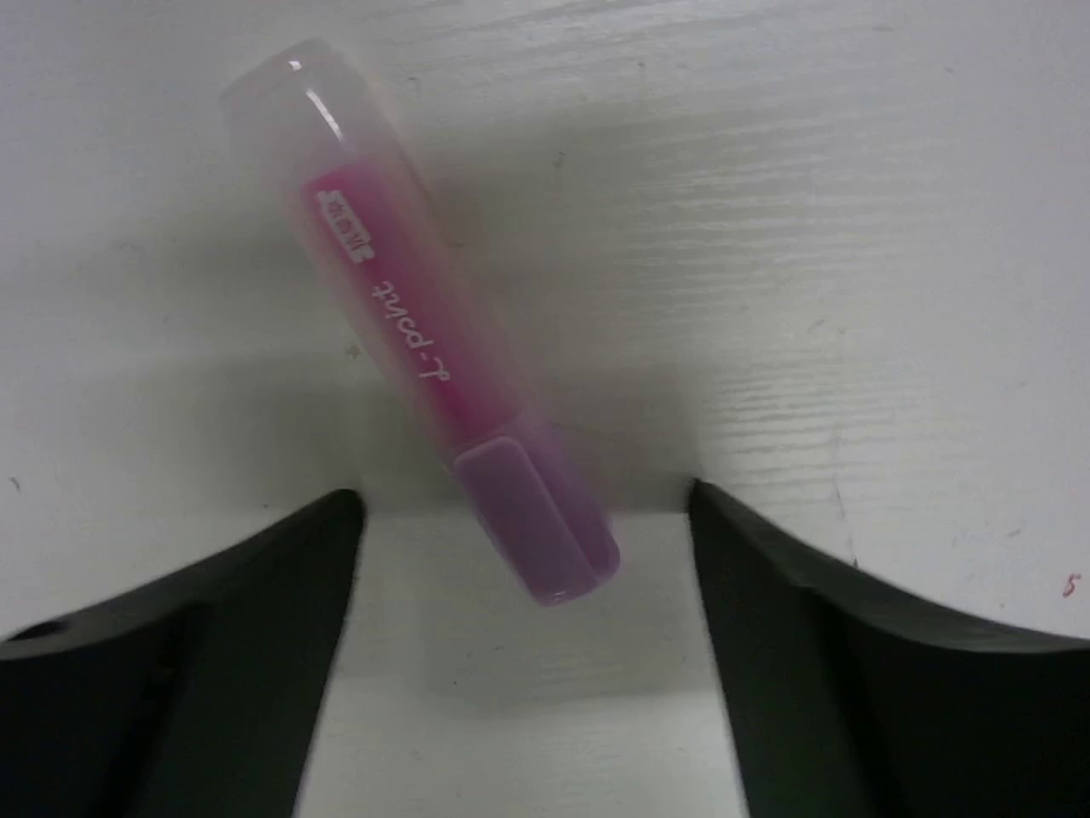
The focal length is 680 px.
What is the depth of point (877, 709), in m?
0.063
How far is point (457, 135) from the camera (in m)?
0.118
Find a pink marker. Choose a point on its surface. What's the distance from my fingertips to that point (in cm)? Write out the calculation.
Where the fingertips would meet: pixel (524, 501), depth ≈ 14.9 cm
Pink marker: pixel (304, 120), depth ≈ 11.6 cm
Ahead = object depth - fingertip depth = 11.6 - 14.9 = -3.3 cm
Right of the fingertips ≈ -3.7 cm
Down from the fingertips ≈ -7.0 cm
Straight-line distance = √(ahead² + right² + down²) = √((-3.3)² + (-3.7)² + (-7.0)²) = 8.6 cm
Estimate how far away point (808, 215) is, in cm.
12.4
